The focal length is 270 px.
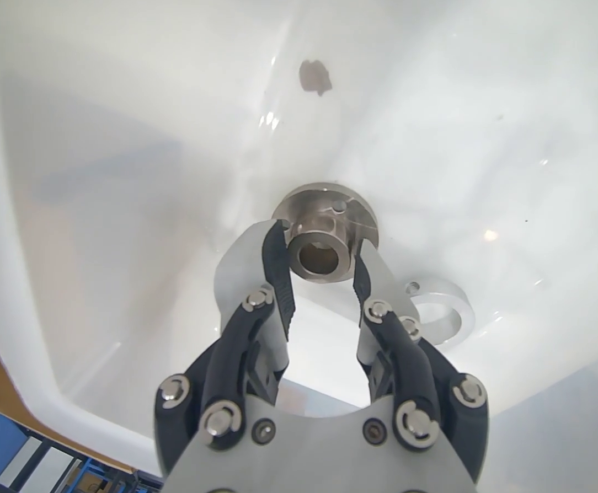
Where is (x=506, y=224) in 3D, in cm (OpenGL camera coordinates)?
(10.1, 1.1, -12.1)

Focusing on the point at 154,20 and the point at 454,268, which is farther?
the point at 454,268

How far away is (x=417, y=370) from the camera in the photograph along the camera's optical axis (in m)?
0.070

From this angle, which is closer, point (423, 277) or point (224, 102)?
point (224, 102)

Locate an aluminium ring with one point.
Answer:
(447, 307)

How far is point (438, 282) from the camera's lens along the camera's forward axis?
0.468 feet

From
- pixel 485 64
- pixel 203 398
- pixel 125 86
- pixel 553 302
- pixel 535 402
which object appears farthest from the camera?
pixel 535 402

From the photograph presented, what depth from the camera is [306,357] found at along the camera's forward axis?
0.203 m

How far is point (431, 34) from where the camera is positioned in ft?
0.287

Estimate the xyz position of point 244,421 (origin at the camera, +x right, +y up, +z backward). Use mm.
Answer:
(-13, -41, -61)

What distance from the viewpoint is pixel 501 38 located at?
0.083m

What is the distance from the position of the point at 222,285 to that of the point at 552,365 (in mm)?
221

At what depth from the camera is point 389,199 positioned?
126 millimetres

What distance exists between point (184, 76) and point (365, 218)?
9.8 centimetres

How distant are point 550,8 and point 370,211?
3.83 inches

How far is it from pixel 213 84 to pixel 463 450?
0.145 meters

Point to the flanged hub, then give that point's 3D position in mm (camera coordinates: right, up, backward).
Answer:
[324,219], at (12, 13, -124)

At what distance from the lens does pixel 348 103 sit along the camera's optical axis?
0.106 meters

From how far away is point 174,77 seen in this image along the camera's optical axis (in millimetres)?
107
